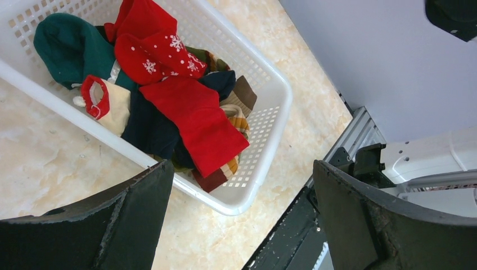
### If the gripper's fingertips can go 50 cm, is the clipped pale fabric sock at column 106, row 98 too far away to reach in a straight line?
no

### In which horizontal direction in the image should the gripper be moved to increase its clearance from the red fabric at column 181, row 98?
right

